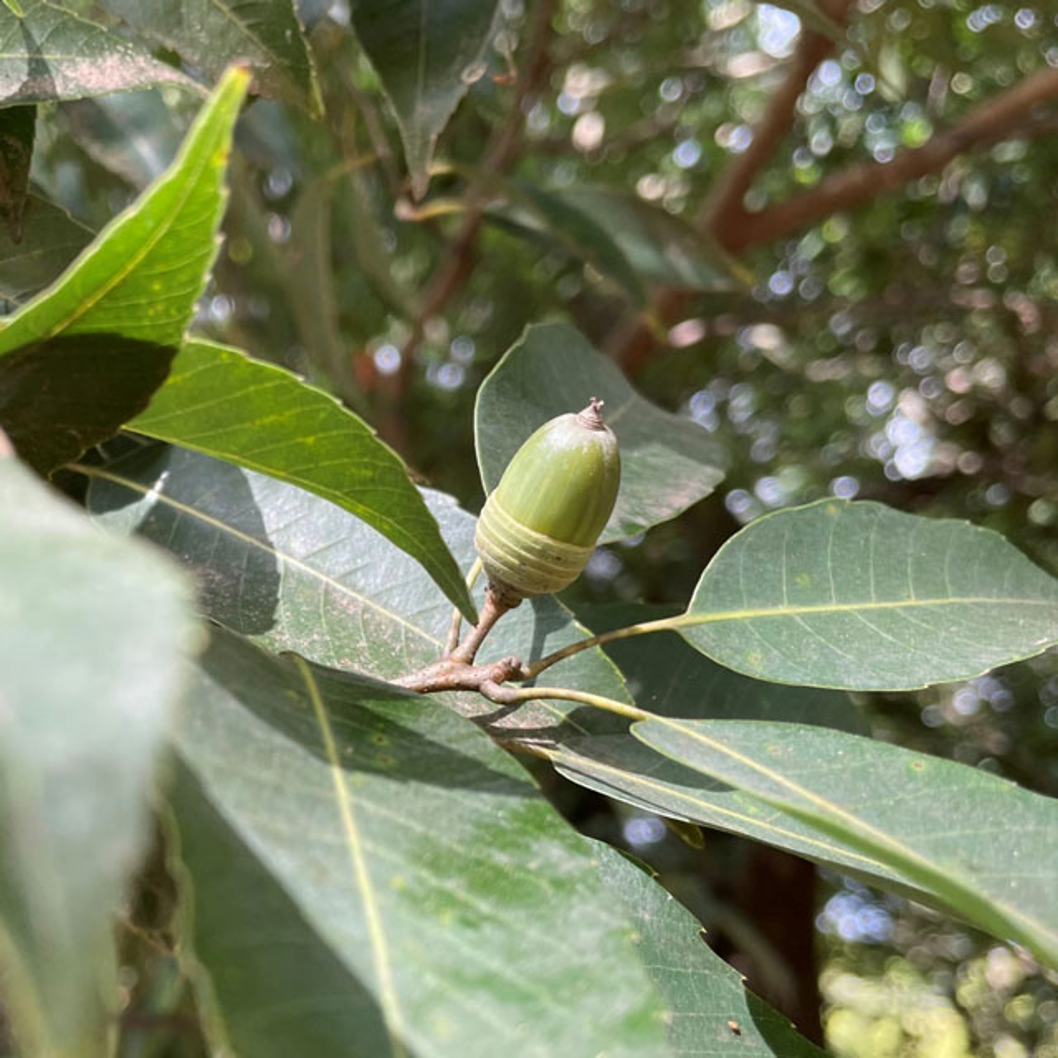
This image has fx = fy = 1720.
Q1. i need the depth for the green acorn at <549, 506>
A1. 15.9 cm.

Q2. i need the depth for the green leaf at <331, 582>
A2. 18.1 cm.

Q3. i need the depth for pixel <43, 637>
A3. 10.5 cm.

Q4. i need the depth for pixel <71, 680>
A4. 10.3 cm.

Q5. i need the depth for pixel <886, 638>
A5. 17.6 cm.

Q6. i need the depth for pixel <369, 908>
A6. 12.5 cm.

